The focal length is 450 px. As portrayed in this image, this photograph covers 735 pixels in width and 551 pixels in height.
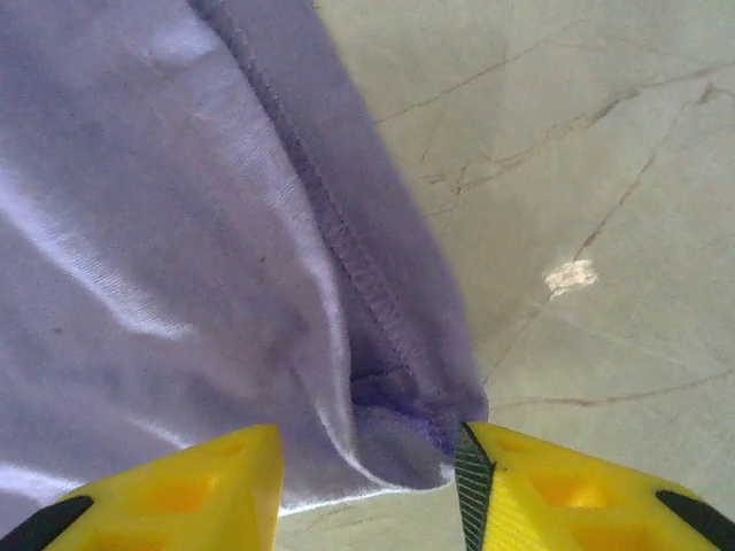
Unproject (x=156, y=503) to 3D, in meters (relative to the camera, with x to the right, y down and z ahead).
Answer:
(-0.032, 0.036, 0.071)

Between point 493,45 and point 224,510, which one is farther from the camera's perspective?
point 493,45

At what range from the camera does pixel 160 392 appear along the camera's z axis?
0.117 metres

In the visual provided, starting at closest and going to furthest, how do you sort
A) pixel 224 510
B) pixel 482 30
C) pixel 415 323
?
pixel 224 510
pixel 482 30
pixel 415 323

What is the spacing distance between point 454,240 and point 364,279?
2.2 cm

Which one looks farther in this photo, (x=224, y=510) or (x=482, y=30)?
(x=482, y=30)

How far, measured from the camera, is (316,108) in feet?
0.300

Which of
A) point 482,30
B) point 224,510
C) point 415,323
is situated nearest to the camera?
point 224,510

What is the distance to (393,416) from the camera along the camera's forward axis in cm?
11.0

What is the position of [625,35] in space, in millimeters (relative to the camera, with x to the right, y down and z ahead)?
(47, -44, 81)

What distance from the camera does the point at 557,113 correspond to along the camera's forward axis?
0.284ft

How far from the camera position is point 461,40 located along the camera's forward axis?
3.31 inches

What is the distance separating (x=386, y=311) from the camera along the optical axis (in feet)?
0.341

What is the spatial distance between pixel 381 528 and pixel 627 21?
0.455 ft

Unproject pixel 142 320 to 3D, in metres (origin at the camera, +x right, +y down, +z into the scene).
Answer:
(-0.053, 0.010, 0.108)

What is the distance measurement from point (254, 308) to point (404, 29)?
68 millimetres

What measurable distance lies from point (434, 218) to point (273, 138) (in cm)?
3.8

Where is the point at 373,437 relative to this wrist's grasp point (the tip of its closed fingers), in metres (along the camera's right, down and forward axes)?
(0.001, 0.004, 0.015)

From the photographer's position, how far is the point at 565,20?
0.265 ft

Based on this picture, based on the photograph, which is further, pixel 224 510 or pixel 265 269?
pixel 265 269

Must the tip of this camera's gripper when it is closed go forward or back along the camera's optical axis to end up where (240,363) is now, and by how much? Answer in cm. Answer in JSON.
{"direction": "forward", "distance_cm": 1.9}

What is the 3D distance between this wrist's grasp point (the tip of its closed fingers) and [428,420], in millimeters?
22

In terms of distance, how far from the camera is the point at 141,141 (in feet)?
0.320

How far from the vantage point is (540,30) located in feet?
0.269

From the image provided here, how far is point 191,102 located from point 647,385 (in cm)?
12.1

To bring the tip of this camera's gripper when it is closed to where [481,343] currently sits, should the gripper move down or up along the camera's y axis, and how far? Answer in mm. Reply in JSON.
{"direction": "up", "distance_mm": 19}

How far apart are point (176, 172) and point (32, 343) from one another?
6.6cm
